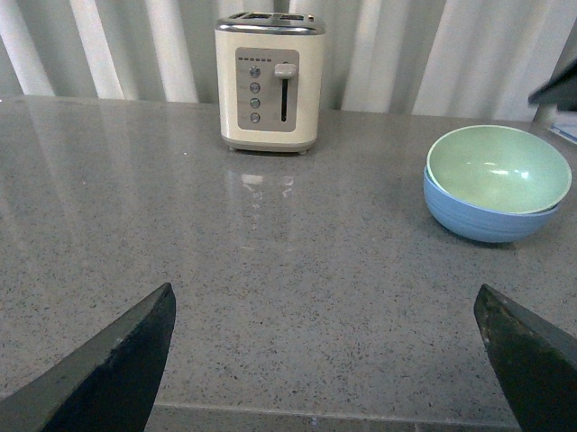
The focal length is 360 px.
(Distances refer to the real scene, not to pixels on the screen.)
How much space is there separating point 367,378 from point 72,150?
0.551m

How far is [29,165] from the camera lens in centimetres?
51.0

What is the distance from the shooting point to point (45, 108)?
29.46 inches

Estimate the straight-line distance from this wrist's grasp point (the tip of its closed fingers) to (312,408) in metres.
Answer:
0.151

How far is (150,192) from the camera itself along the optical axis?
0.452m

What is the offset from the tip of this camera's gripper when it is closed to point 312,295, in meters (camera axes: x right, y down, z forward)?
(0.012, 0.041, 0.202)

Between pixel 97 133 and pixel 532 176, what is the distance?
2.167 ft

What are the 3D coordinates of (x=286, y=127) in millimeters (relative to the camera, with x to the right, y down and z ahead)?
(-3, -135, 516)

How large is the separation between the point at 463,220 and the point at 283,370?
0.227 m

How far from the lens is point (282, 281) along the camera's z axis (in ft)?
1.043

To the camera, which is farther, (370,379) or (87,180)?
(87,180)

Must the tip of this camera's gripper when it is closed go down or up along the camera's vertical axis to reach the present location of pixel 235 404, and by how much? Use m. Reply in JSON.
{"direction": "down", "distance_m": 0.092}

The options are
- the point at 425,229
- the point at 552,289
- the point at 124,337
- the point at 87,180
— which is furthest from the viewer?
the point at 87,180

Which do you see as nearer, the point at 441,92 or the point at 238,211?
the point at 238,211

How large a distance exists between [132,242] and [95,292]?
0.073 meters

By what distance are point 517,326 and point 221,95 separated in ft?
1.625

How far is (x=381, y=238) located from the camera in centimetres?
38.0

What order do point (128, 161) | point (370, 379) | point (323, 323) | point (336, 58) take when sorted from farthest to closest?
1. point (336, 58)
2. point (128, 161)
3. point (323, 323)
4. point (370, 379)

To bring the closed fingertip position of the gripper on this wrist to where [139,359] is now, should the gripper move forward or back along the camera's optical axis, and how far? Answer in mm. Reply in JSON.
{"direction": "back", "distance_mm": 22}

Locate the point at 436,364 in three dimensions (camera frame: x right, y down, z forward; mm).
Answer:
(104, 100, 249)

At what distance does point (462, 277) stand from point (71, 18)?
0.855m

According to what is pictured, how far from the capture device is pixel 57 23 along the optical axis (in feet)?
2.426

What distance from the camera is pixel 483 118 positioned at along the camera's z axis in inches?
30.71

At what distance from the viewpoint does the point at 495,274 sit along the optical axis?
334 mm

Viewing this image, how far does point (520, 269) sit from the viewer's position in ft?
1.127

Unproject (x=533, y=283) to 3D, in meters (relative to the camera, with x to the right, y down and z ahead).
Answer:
(0.224, 0.057, 0.326)

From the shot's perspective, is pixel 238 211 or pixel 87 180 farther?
pixel 87 180
